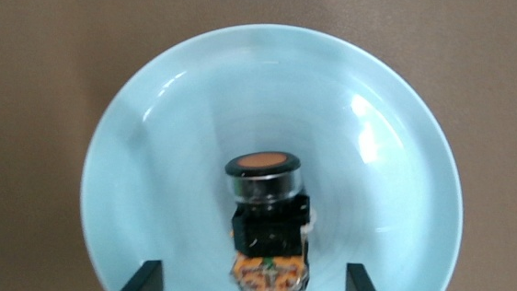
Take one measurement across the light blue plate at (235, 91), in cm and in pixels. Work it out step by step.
Physical span ~ 18.3 cm
Edge pixels: (81, 195), (460, 195)
Span in pixels = 460 - 81 = 379 px
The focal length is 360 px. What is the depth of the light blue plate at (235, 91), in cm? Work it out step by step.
Depth = focal length * physical span / span in pixels = 360 * 18.3 / 379 = 17.4 cm
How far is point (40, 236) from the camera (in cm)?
20.5
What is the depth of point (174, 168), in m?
0.186
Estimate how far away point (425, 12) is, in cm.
16.7
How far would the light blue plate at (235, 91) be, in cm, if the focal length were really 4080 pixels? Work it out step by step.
Depth = focal length * physical span / span in pixels = 4080 * 18.3 / 379 = 197.0 cm
